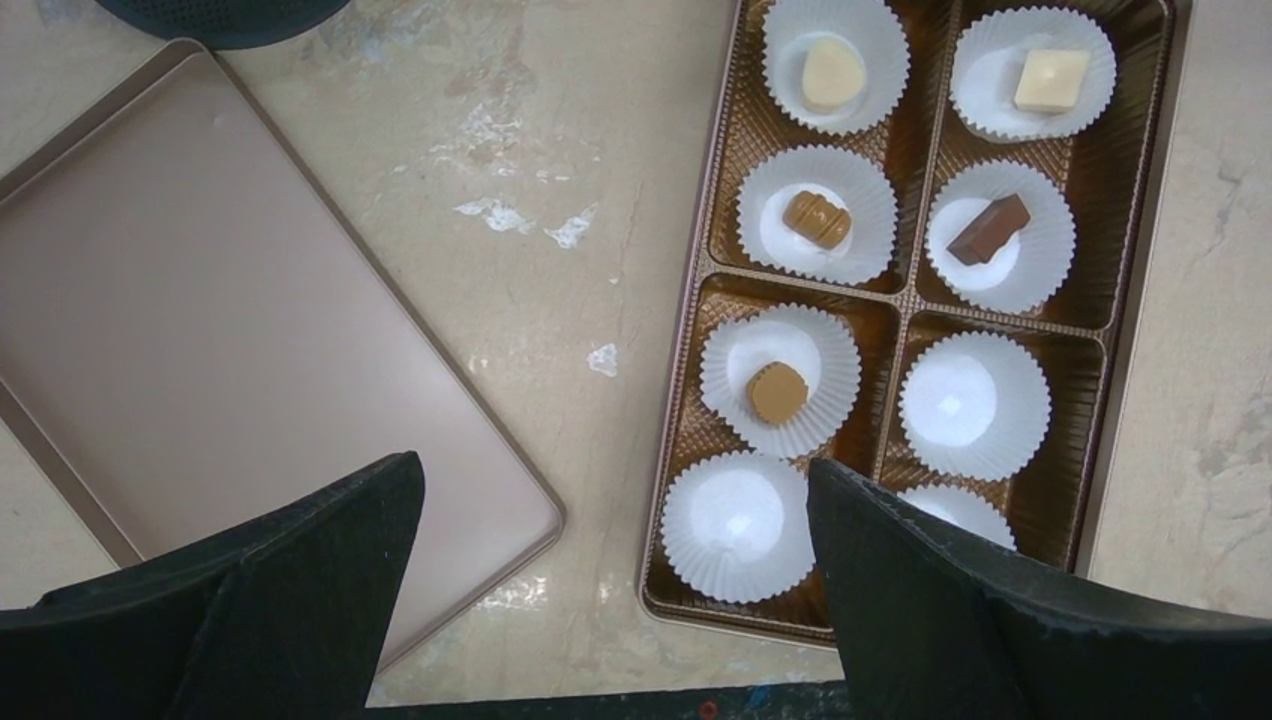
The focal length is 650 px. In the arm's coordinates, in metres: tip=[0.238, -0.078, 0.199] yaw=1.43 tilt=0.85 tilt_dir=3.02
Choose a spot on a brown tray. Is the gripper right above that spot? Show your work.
Brown tray: pixel (903, 311)
Where the gripper would land: (634, 414)
Offset right in the image: about 0.122 m
Offset up in the image: about 0.051 m
Image right, in the arm's axes = (cos(yaw), sin(yaw)) = (cos(1.43), sin(1.43)) = (0.140, 0.990)
Image up, in the arm's axes = (-sin(yaw), cos(yaw)) = (-0.990, 0.140)
Move = offset right * image right + offset up * image up = 0.122 * (0.140, 0.990) + 0.051 * (-0.990, 0.140) = (-0.033, 0.128) m
Goal = tip + move = (0.238, -0.078) + (-0.033, 0.128) = (0.205, 0.050) m
Length of the move = sqrt((-0.033)^2 + 0.128^2) = 0.132 m
Lined up (within 0.02 m)? 0.132 >= 0.02, so no
